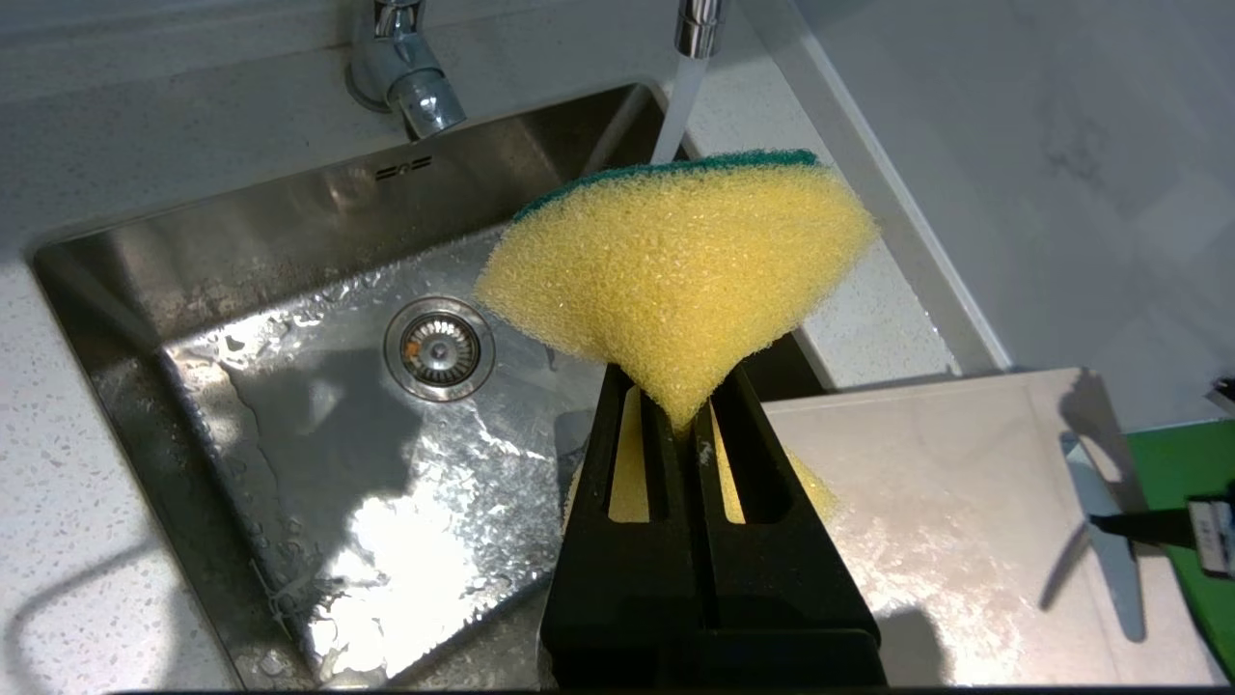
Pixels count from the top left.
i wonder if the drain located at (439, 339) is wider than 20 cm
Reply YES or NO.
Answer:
NO
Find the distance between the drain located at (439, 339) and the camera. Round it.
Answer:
That's 25 in.
